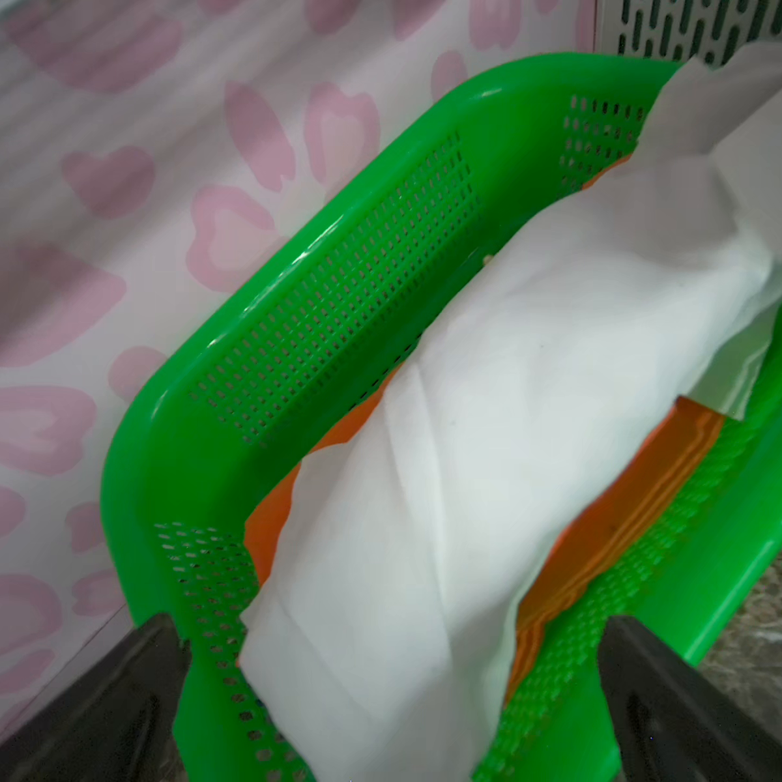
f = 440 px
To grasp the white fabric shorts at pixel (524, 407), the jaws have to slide right.
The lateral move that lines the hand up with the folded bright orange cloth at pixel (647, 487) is 110 millimetres right.
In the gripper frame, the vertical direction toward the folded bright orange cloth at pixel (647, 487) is down.
